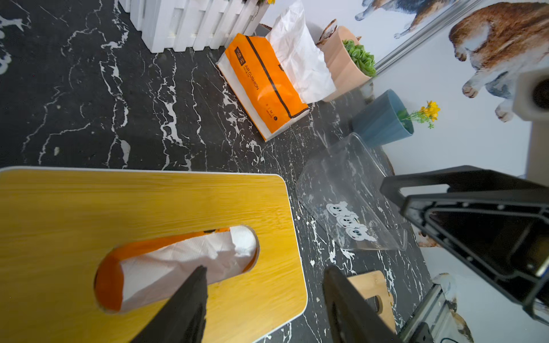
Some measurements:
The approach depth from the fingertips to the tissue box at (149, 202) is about 5 cm.
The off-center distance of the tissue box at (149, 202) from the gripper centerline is 8 cm left.
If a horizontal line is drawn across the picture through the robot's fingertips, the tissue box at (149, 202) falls above it.
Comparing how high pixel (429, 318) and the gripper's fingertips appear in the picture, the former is lower.
